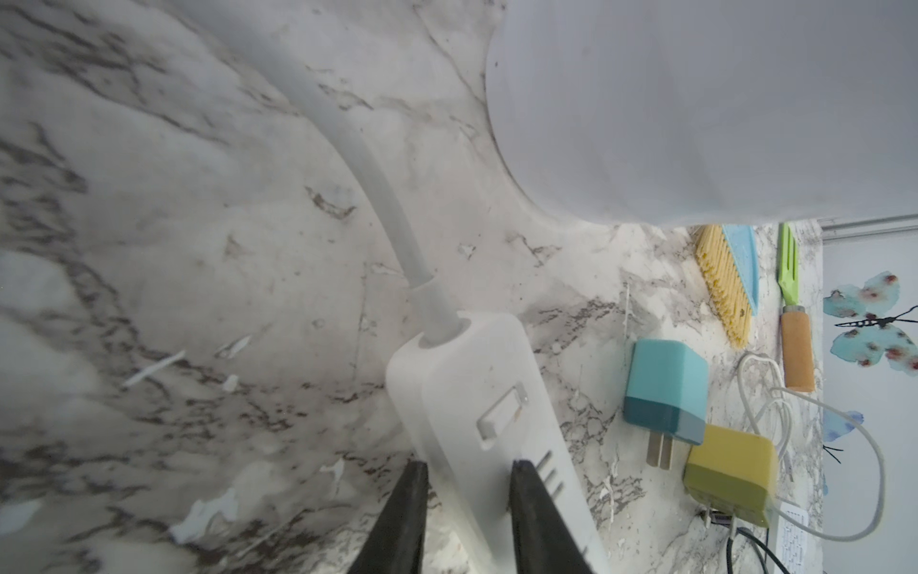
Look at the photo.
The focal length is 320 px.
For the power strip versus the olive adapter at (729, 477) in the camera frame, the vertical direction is up.
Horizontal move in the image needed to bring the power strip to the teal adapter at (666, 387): right.
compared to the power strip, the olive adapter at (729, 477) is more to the right in this shot.
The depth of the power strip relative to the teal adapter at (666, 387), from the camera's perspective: closer.
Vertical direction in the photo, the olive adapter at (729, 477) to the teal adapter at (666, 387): up.
